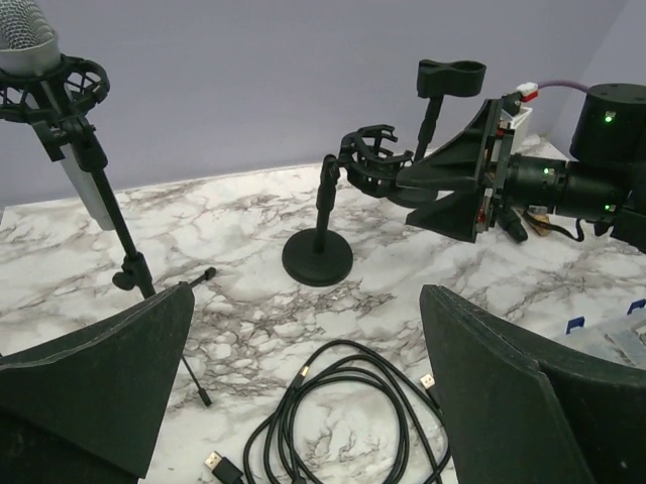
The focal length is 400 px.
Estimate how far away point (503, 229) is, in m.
0.71
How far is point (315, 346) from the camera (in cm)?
52.2
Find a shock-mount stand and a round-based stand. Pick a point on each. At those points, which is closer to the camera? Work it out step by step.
Shock-mount stand: at (66, 93), depth ≈ 32.1 cm
Round-based stand: at (317, 269), depth ≈ 58.8 cm
Depths: 32.1 < 58.8
Answer: shock-mount stand
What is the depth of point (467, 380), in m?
0.10
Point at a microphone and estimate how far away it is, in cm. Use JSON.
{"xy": [30, 54], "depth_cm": 29.0}
